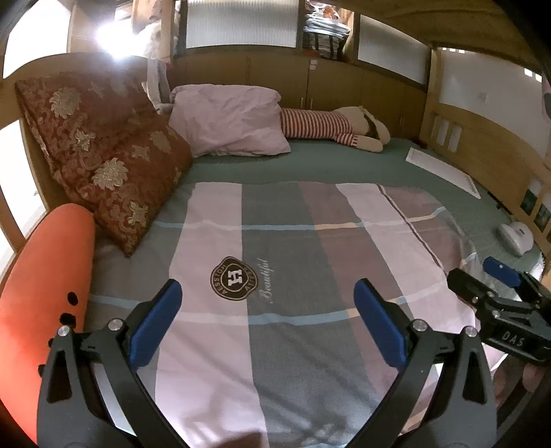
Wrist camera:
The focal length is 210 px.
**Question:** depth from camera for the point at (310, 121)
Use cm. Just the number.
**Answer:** 92.8

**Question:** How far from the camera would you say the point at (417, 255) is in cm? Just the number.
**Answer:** 37.9

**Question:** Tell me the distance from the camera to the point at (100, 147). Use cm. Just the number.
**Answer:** 30.5

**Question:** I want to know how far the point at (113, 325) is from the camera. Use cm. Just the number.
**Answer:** 6.1

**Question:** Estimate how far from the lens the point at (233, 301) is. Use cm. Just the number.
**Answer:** 29.8

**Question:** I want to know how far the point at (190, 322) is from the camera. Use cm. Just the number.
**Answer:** 26.1

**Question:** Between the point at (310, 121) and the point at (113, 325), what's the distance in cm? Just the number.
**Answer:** 105.0

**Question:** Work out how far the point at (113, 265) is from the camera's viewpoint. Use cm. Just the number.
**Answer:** 31.8

